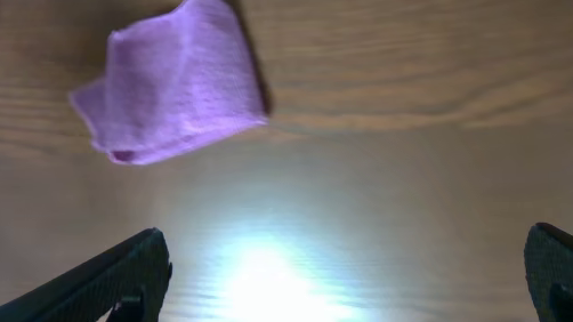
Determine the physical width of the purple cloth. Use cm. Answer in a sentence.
My estimate is 15.8 centimeters.
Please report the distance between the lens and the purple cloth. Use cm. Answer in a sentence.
The purple cloth sits about 32.0 centimeters away.
